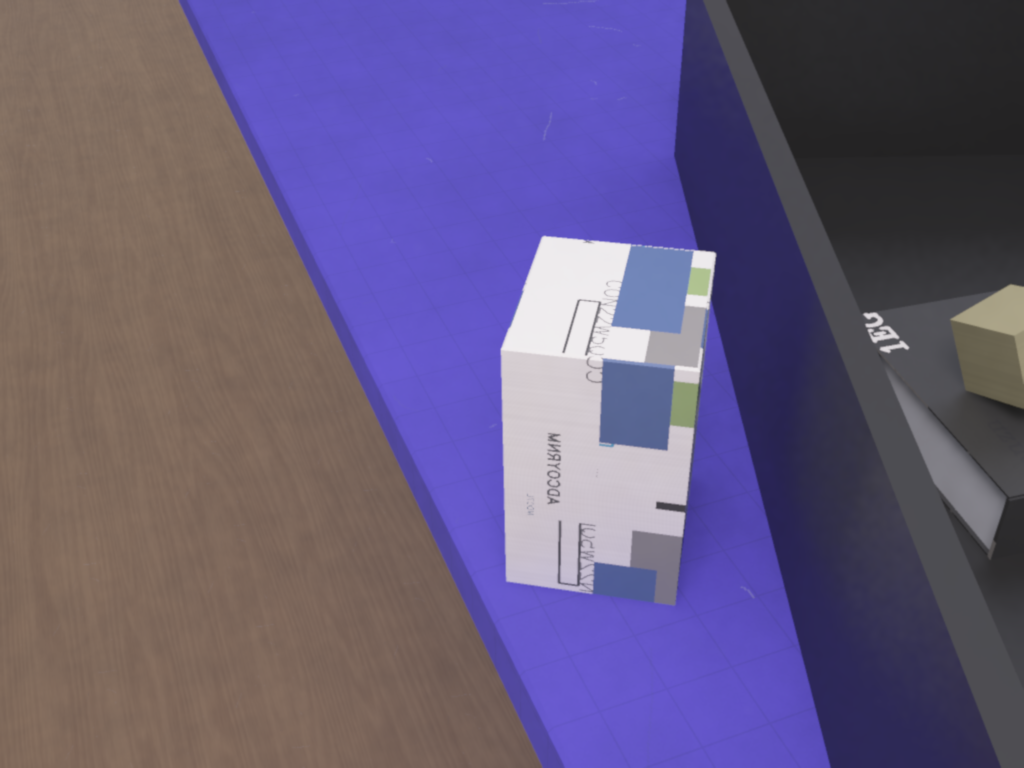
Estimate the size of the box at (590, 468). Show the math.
True span ≈ 13.3 cm
Edge pixels: (577, 591), (614, 243)
Span in the image = √((614 − 577)² + (591 − 243)²) = 350 px
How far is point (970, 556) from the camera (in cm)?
46.1
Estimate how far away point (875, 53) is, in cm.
69.2
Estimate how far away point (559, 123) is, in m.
0.783
